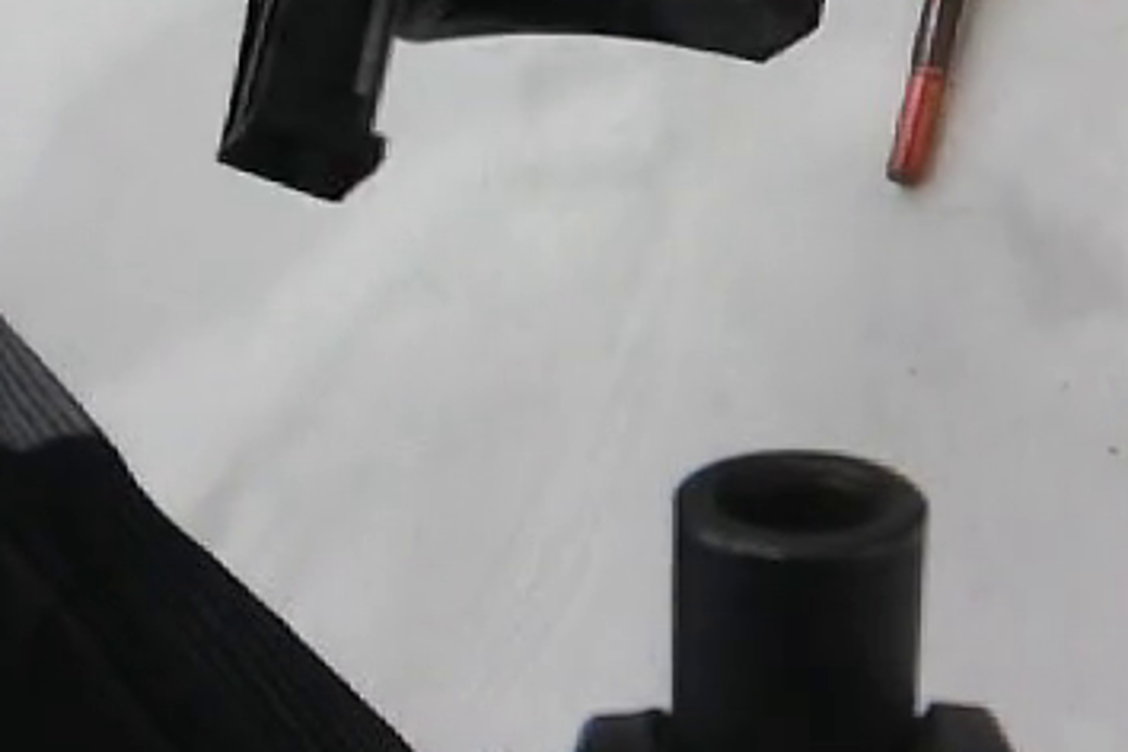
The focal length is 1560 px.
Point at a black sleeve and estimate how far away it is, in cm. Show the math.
Pixel: (798, 571)
Edges: (670, 713), (915, 717)
Apparent span = √((915 - 670)² + (717 - 713)²) = 245 px
Actual span ≈ 1.7 cm
Distance from the camera = focal length × actual span / apparent span = 1560 × 1.7 / 245 = 10.8 cm
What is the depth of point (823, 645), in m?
0.102
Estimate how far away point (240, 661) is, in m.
0.426
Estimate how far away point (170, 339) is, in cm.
47.7
